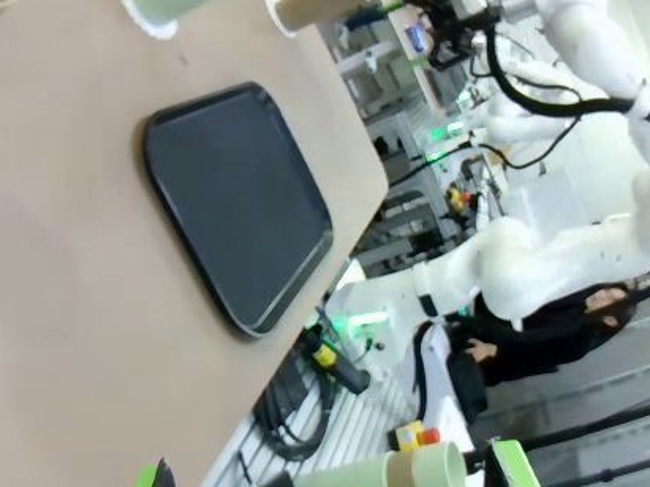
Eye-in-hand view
| estimated 3D distance, the point at (462, 483) to the point at (644, 342) (meters) | 3.972 |
| the point at (576, 399) depth value (meters) | 3.907 |
| depth at the point at (113, 230) (meters) | 0.473 |
| depth of the point at (30, 302) (meters) | 0.373 |
| line length the point at (282, 10) to the point at (30, 302) (meters) | 0.765 |
| the point at (136, 13) distance from lens (meters) | 0.602 |
| more remote of the point at (644, 342) and the point at (462, 483) | point at (644, 342) |
| range to the point at (282, 10) (meters) | 0.971 |
